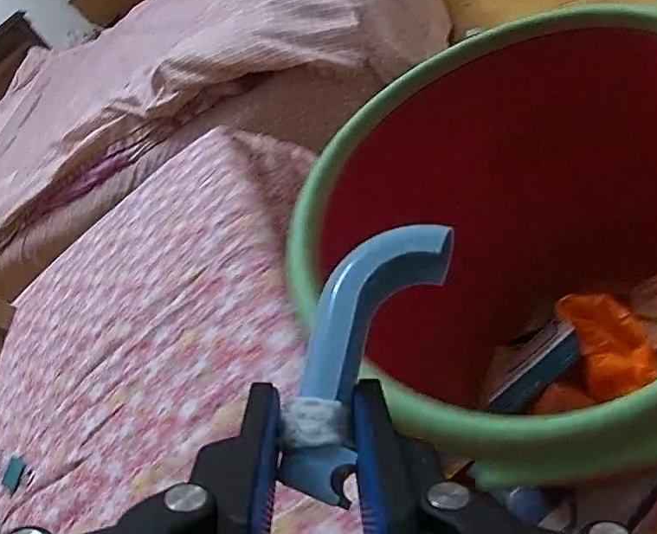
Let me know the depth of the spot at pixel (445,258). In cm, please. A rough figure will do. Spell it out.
thirteen centimetres
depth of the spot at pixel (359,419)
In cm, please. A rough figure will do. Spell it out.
eleven centimetres
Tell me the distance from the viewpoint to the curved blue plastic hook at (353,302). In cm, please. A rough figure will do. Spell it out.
thirteen centimetres
